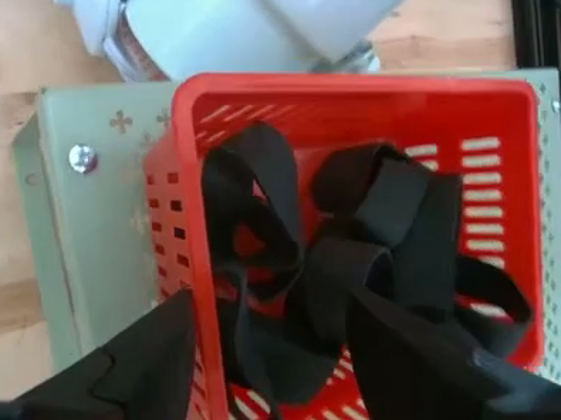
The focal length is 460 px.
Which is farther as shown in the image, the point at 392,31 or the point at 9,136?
the point at 392,31

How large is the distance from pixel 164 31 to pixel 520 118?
150mm

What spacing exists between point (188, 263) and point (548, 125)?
11.16 inches

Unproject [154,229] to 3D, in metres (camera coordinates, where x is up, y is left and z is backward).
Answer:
(-0.006, 0.041, -0.147)

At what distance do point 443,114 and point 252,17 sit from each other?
88 mm

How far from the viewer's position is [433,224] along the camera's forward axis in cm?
17.2

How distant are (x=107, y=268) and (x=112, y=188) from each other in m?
0.026

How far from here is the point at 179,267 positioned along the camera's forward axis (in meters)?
0.119

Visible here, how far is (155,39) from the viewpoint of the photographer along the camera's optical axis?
20.6 cm

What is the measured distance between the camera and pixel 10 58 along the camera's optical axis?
0.800 feet

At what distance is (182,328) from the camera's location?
8.3 cm

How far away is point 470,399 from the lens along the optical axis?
0.203 ft

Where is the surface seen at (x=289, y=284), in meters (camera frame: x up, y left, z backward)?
(-0.024, -0.002, -0.147)

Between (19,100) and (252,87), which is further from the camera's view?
(19,100)

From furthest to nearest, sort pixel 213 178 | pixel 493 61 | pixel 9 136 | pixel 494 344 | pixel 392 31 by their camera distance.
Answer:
pixel 493 61 > pixel 392 31 > pixel 9 136 > pixel 494 344 > pixel 213 178

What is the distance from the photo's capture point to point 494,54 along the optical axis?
0.532 meters

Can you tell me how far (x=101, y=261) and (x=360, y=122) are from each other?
0.330 feet

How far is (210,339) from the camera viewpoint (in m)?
0.105

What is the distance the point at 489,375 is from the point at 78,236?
0.387 feet

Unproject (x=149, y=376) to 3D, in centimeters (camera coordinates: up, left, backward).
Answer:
(-2.4, 1.9, -6.4)

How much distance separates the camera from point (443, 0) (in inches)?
18.76

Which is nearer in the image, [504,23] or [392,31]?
[392,31]

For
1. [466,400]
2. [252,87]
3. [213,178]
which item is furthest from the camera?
[213,178]
